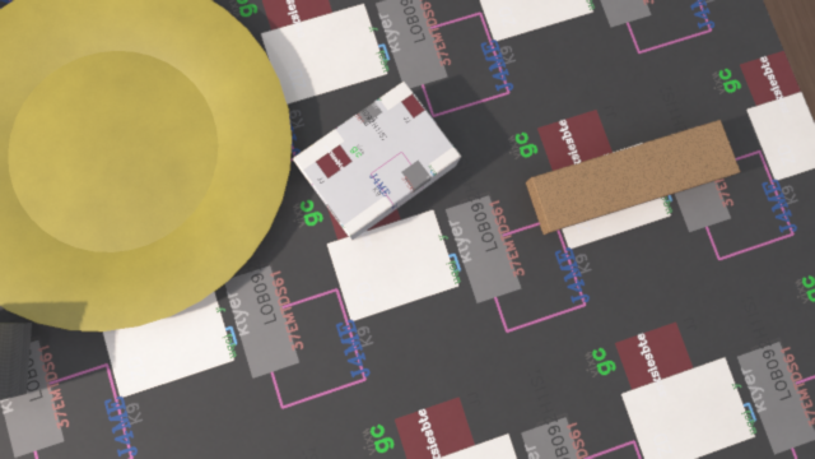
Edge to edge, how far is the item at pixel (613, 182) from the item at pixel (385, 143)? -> 0.053 metres
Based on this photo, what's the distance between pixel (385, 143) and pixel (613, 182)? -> 0.165 metres
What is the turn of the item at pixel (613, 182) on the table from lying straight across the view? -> 17°
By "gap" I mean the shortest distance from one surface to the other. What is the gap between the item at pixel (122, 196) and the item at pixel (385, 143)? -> 0.004 metres
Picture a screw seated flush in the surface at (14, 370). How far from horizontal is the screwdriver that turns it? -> 0°
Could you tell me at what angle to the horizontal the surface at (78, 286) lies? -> 8°
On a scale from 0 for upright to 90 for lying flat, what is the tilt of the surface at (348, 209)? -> 90°
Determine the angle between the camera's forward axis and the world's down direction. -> 7°
